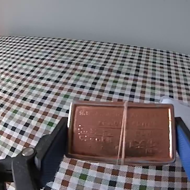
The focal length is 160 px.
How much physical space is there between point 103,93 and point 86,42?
218mm

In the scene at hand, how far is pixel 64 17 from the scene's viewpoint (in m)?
0.425

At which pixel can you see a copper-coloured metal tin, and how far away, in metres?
[117,129], 0.093 metres

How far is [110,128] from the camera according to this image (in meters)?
0.095

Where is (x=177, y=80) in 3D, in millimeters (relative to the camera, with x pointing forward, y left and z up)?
(328, -184, 30)

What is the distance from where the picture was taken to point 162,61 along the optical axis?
0.380 meters

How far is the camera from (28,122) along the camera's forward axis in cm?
26.4

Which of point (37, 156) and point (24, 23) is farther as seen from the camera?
point (24, 23)

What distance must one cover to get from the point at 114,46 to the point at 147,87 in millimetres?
178

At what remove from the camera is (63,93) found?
311 millimetres

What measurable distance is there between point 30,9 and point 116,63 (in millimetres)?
320

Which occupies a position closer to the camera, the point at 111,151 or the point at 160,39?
the point at 111,151

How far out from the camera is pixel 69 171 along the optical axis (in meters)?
0.205

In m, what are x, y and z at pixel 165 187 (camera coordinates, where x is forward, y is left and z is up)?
(0.179, -0.089, -0.132)

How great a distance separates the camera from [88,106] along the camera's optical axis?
10.5cm

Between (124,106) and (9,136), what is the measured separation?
0.759 feet

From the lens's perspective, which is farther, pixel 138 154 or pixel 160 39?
pixel 160 39

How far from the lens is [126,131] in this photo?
0.092m
